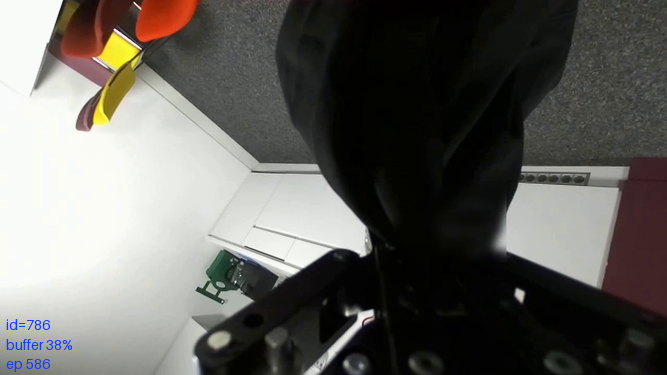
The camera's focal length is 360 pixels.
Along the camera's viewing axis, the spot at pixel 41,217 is 245 centimetres out.
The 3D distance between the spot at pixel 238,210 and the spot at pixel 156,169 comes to 75 centimetres.
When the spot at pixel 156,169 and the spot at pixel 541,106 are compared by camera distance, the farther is the spot at pixel 156,169.
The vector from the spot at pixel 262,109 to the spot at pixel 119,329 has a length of 207 centimetres.
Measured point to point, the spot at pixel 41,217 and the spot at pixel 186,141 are 115 centimetres apart.
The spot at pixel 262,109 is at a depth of 255 centimetres.
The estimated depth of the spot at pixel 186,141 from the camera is 308 centimetres.
